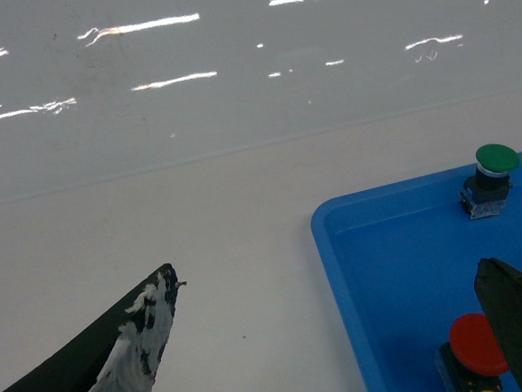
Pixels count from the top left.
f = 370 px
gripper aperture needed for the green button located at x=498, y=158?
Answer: 0.038 m
